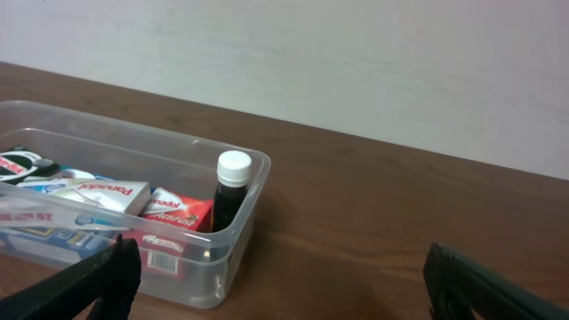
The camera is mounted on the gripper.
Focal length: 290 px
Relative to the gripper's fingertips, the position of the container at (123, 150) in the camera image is higher.
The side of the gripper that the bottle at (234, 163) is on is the left.
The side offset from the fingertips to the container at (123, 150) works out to 0.191m left.
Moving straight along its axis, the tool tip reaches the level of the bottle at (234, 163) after 0.154m.
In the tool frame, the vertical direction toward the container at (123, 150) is down.
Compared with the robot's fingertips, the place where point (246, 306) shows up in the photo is lower.
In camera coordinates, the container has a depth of 0.342m.
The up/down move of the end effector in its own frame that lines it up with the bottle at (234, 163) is 0.036m down.
